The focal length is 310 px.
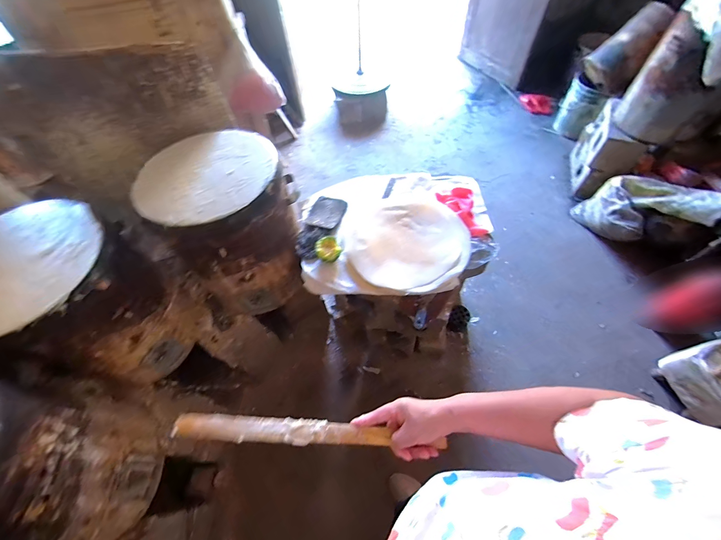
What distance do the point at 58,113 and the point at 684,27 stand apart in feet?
7.986

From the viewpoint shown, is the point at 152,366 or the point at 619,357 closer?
the point at 152,366

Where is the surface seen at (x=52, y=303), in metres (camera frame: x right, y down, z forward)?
(-0.649, 0.071, 0.654)

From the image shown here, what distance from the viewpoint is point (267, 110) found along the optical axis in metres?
2.027

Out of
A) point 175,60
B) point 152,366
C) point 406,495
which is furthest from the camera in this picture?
point 406,495

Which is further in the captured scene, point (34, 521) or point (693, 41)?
point (693, 41)

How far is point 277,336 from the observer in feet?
4.595

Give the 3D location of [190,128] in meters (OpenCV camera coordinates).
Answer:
(-0.557, -0.462, 1.014)

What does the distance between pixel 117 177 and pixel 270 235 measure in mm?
724

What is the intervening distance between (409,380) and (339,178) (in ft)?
4.614

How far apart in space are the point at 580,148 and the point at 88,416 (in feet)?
8.507

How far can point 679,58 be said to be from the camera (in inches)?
50.48

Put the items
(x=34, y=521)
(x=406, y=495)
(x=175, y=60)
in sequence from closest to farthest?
(x=34, y=521), (x=175, y=60), (x=406, y=495)

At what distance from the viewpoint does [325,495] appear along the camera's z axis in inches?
44.99

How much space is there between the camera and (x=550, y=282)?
1.550 metres

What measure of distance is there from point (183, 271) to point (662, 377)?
190.7cm

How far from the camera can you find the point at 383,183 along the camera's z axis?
120.2 cm

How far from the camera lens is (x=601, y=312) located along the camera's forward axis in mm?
1409

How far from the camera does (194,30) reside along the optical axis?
5.143 feet

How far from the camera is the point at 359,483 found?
112.5 cm

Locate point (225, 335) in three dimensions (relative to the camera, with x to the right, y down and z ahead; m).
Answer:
(-0.484, 0.234, 1.116)

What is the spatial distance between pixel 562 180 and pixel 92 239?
235.6cm
